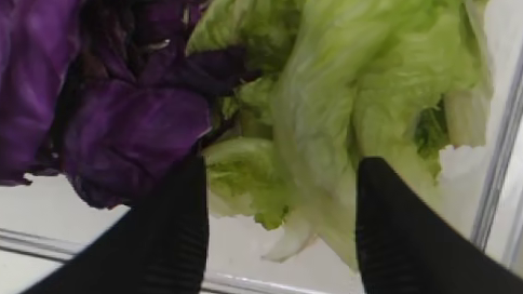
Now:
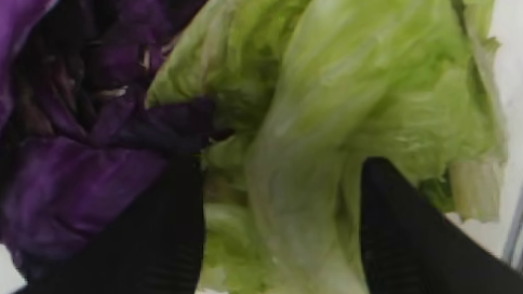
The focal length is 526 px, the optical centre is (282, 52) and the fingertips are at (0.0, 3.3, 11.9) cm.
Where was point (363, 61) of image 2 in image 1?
[370, 4]
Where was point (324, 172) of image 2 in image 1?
[338, 103]
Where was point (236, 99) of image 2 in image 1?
[264, 44]
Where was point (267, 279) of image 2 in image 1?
[289, 201]
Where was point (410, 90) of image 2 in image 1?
[410, 31]
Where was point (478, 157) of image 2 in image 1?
[468, 91]
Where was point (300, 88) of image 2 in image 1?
[319, 29]
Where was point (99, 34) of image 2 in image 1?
out of view
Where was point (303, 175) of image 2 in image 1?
[320, 106]
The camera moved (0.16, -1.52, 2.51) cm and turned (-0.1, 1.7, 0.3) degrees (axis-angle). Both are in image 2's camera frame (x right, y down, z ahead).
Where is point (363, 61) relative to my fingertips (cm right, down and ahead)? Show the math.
Same point in image 1: (370, 4)
Lens distortion: small
Without the rotation = (370, 4) rotated by (0.1, -1.7, -0.3) degrees = (354, 3)
Disparity in y = 3 - 61 = -58 px
Pixels from centre = 3 - 52 = -49 px
Depth = (focal length × move down - pixels from centre × move ahead) / disparity = (526 × (-1.52) - (-49) × 2.51) / (-58) = (-799.52 - (-122.99)) / (-58) = -676.53 / (-58) = 11.7 cm
Right of the camera = (x - centre x) × depth / focal length = (363 - 282) × 11.7 / 526 = 1.8 cm
Down from the camera = (y - centre y) × depth / focal length = (61 - 52) × 11.7 / 526 = 0.2 cm
Offset = (right, down, depth) - fingertips = (1.8, 0.2, 11.7) - (0.0, 3.3, 11.9) = (1.8, -3.1, -0.2) cm
Would the fingertips close on that exact spot? no
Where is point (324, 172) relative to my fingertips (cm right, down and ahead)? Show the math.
Same point in image 1: (338, 103)
Lens distortion: small
Without the rotation = (338, 103) rotated by (0.1, -1.7, -0.3) degrees = (323, 102)
Disparity in y = 102 - 172 = -70 px
Pixels from centre = 102 - 52 = 50 px
Depth = (focal length × move down - pixels from centre × move ahead) / disparity = (526 × (-1.52) - 50 × 2.51) / (-70) = (-799.52 - 125.5) / (-70) = -925.02 / (-70) = 13.2 cm
Right of the camera = (x - centre x) × depth / focal length = (324 - 282) × 13.2 / 526 = 1.1 cm
Down from the camera = (y - centre y) × depth / focal length = (172 - 52) × 13.2 / 526 = 3.0 cm
Offset = (right, down, depth) - fingertips = (1.1, 3.0, 13.2) - (0.0, 3.3, 11.9) = (1.1, -0.3, 1.3) cm
Would the fingertips close on that exact spot? maybe
